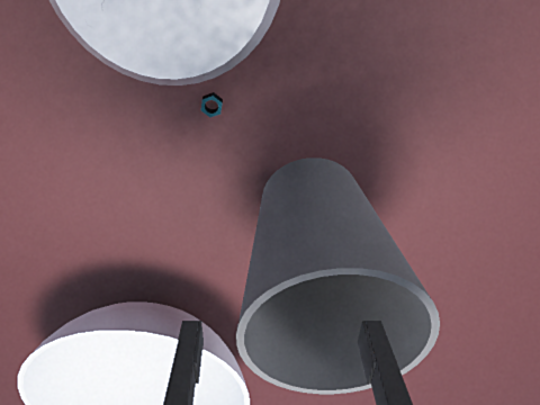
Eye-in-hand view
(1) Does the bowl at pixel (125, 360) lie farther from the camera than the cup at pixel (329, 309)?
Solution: yes
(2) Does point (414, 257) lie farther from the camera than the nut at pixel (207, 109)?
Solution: yes
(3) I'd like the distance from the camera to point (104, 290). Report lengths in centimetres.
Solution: about 27.6 cm
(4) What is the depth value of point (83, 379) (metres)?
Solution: about 0.300 m
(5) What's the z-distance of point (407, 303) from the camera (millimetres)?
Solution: about 178 mm
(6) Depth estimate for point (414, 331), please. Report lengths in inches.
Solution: about 6.8 in
